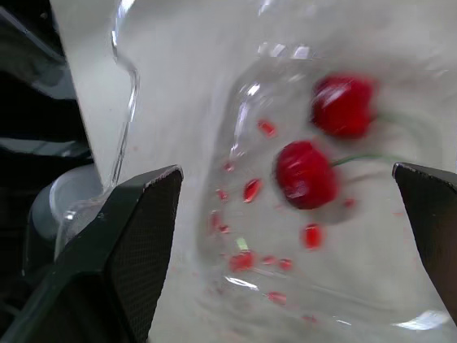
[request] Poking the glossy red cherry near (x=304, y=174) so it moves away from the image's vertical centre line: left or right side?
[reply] left
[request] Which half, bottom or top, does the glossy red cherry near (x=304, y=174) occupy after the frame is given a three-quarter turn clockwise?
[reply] top
